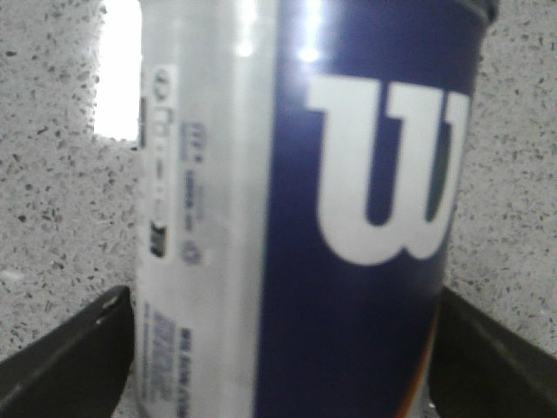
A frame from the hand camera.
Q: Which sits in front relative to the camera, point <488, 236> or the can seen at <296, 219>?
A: The can seen at <296, 219>.
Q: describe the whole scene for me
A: A close-up, slightly blurry view of a cylindrical can, dark blue and silver with a big white W on it. Two dark gripper fingers sit on either side of it near the bottom of the view. Behind it is a grey speckled surface with a bright reflection at the upper left.
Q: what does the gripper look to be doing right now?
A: It looks to be grasping or lining up on a cylindrical container.
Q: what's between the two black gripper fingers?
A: A blue and silver can
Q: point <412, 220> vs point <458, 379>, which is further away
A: Point <458, 379>.
